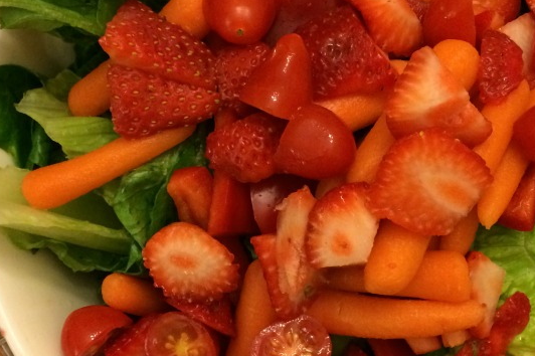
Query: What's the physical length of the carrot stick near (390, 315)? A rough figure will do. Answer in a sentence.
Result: It comes to about 2 inches.
